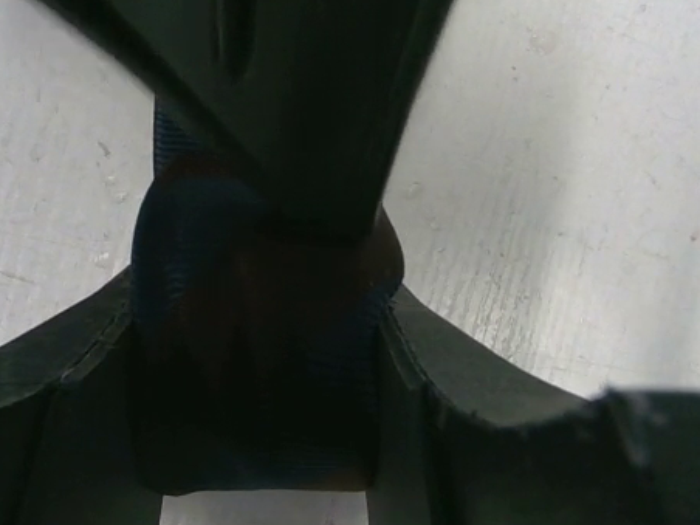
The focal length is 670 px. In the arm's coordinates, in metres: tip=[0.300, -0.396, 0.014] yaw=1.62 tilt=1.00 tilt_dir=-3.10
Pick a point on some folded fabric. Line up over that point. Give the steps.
Folded fabric: at (257, 301)
Where the gripper would land: (267, 260)
Error right in the image ≈ 0.000 m
Error up in the image ≈ -0.006 m
Image right, in the arm's axes = (cos(yaw), sin(yaw)) = (cos(1.62), sin(1.62)) = (-0.049, 0.999)
Image up, in the arm's axes = (-sin(yaw), cos(yaw)) = (-0.999, -0.049)
Move = error right * image right + error up * image up = 0.000 * (-0.049, 0.999) + (-0.006) * (-0.999, -0.049) = (0.006, 0.000) m
New position = tip + move = (0.300, -0.396) + (0.006, 0.000) = (0.306, -0.396) m
Length of the move = sqrt(0.006^2 + 0.000^2) = 0.006 m
Lined up before the move (within 0.02 m)? 0.006 < 0.02, so yes
